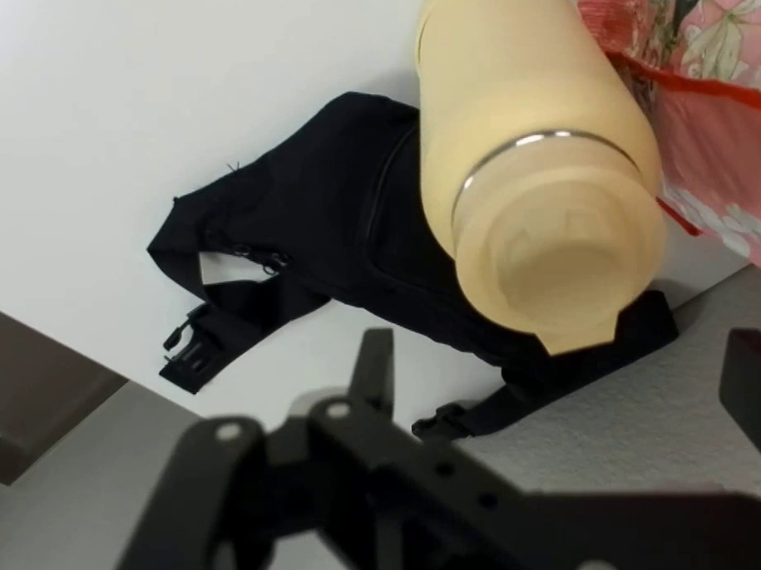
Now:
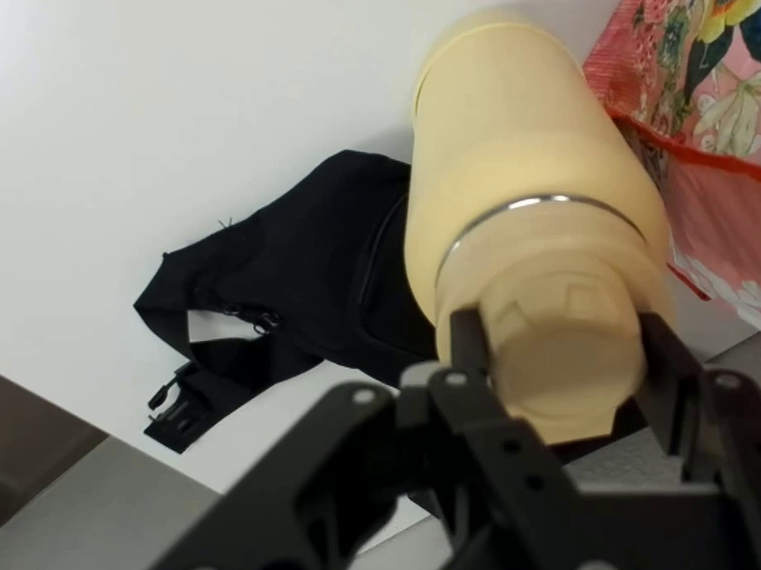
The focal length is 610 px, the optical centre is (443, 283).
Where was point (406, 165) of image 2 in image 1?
[408, 106]
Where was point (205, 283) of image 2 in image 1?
[215, 225]
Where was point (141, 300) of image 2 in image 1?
[154, 243]
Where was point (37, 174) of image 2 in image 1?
[49, 120]
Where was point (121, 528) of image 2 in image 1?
[131, 479]
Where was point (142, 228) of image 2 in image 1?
[152, 173]
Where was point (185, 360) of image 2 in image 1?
[198, 301]
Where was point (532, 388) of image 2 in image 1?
[536, 284]
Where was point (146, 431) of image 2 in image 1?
[162, 372]
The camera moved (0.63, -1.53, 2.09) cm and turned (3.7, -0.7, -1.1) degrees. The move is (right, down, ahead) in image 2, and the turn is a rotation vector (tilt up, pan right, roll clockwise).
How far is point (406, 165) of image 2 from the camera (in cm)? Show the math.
Same point in image 1: (408, 106)
Lens distortion: small
Without the rotation = (408, 106) rotated by (-3.7, 0.7, 1.1) degrees = (419, 148)
Disparity in y = 148 - 165 = -17 px
Pixels from centre = 148 - 283 = -135 px
Depth = (focal length * move down - pixels from centre * move ahead) / disparity = (610 * (-1.53) - (-135) * 2.09) / (-17) = (-933.3 - (-282.15)) / (-17) = -651.15 / (-17) = 38.3 cm
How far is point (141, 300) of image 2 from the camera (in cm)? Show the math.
Same point in image 1: (154, 243)
Lens distortion: small
Without the rotation = (154, 243) rotated by (-3.7, 0.7, 1.1) degrees = (164, 277)
Disparity in x = 164 - 141 = 23 px
Pixels from centre = 164 - 443 = -279 px
Depth = (focal length * move right - pixels from centre * move ahead) / disparity = (610 * 0.63 - (-279) * 2.09) / 23 = (384.3 - (-583.11)) / 23 = 967.41 / 23 = 42.1 cm
